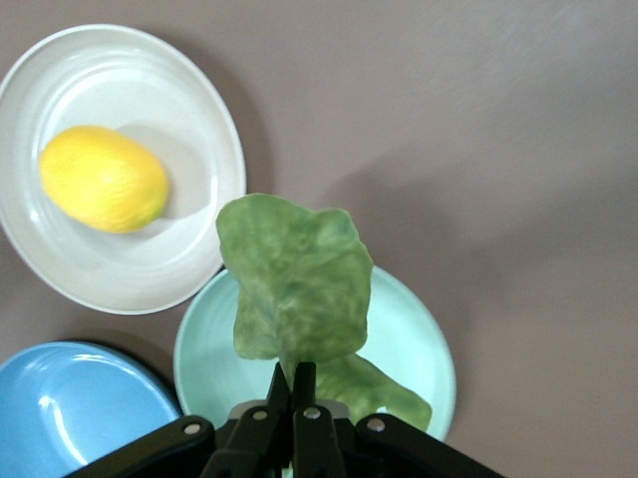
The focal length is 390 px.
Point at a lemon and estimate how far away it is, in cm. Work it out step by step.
Location: (103, 178)
Endpoints: (82, 222), (125, 137)
Size in the image = sqrt((125 - 82)^2 + (222 - 137)^2) = 95 px
Actual size: about 6.2 cm
Depth = focal length * actual size / size in the image = 390 * 6.2 / 95 = 25.5 cm
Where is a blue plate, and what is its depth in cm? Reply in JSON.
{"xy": [78, 400], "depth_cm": 33.3}
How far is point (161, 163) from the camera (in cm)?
27.5
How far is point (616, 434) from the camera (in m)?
0.266
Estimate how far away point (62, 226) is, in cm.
29.4
